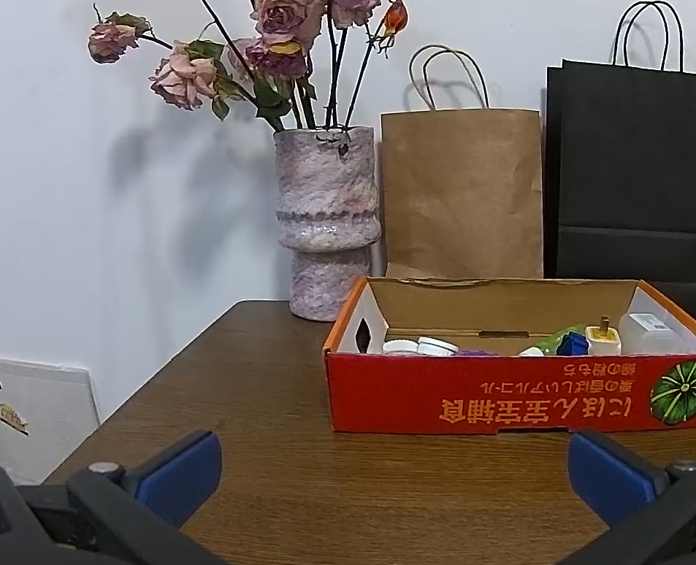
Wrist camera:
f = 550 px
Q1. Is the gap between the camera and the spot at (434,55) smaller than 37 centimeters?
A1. no

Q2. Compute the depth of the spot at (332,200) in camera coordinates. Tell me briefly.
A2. I'd estimate 63.2 centimeters.

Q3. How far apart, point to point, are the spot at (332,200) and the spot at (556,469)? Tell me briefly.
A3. About 39.7 centimeters.

